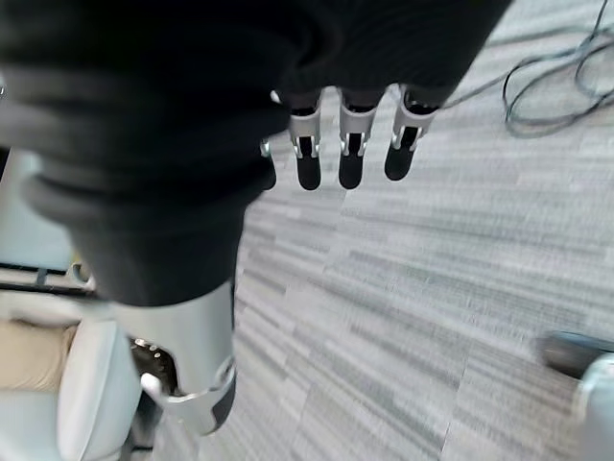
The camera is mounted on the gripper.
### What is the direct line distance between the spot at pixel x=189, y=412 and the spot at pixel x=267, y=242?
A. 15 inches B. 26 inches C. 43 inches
C

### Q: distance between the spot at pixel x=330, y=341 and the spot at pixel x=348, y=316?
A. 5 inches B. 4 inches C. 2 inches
B

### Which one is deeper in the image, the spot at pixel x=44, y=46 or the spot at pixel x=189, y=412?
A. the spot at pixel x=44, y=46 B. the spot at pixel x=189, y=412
B

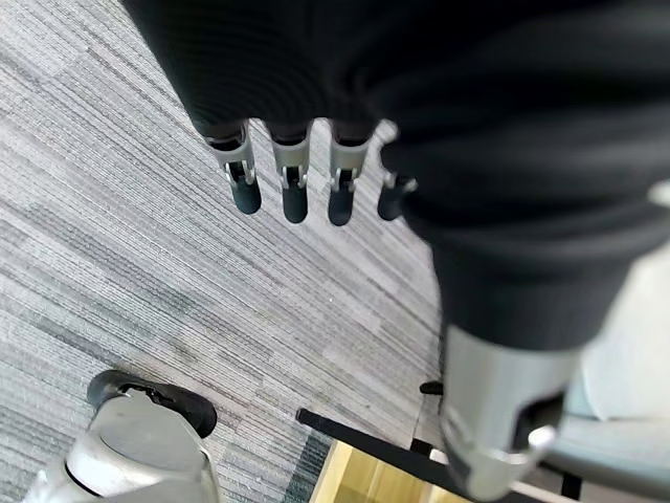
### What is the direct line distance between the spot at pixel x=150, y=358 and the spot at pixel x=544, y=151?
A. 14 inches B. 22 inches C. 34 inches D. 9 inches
B

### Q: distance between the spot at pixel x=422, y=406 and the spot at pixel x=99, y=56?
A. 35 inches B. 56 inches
A

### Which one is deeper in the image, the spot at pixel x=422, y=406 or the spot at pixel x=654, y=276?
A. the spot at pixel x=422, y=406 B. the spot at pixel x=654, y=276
A

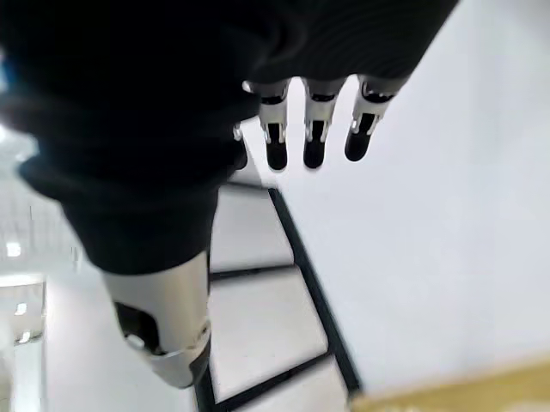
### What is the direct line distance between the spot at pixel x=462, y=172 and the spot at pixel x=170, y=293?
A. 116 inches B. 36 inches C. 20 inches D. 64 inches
C

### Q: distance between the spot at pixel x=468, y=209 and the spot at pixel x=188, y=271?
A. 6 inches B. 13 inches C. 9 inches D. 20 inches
D

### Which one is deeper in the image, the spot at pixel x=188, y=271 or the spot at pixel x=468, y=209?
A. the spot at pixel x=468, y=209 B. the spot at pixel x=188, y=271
A

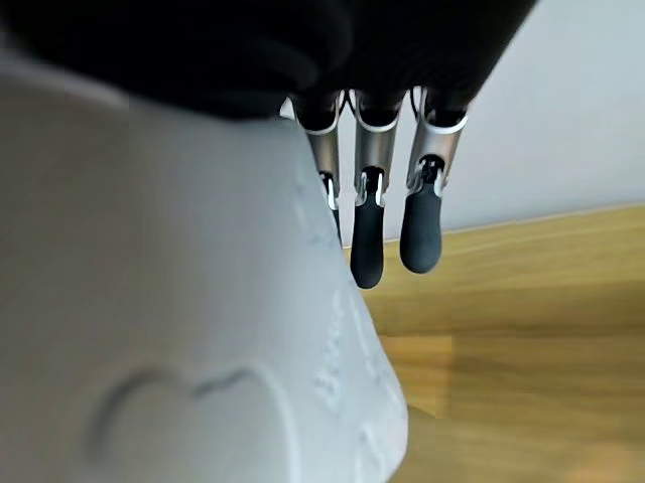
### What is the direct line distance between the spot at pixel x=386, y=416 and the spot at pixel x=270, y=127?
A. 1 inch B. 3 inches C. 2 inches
B

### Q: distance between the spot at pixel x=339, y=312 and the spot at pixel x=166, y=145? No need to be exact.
2 inches

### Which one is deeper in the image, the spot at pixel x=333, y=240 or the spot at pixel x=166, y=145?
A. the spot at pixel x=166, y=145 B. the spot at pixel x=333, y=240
B

